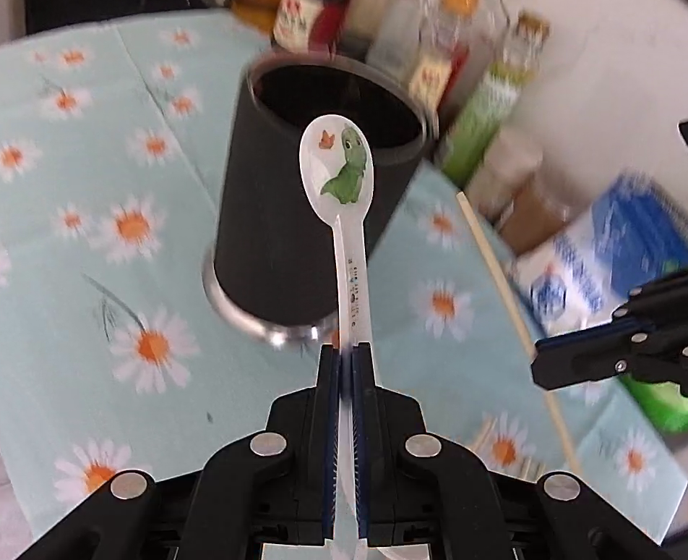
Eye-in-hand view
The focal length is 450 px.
The depth of the white spoon @ (x=340, y=176) is 13 cm.
Measured from the camera, the farther of point (x=28, y=61) and point (x=282, y=219) is point (x=28, y=61).
The estimated depth of point (x=144, y=234) from the camera is 33 cm.
Point (x=43, y=52) appears at a camera distance of 42 cm.
The depth of point (x=595, y=409) is 35 cm.
The estimated depth of point (x=205, y=434) from the camera is 26 cm.
The segment joining the white spoon @ (x=340, y=176) and point (x=28, y=61) has a length of 54 cm.
Point (x=473, y=470) lies at roughly 7 cm from the camera.
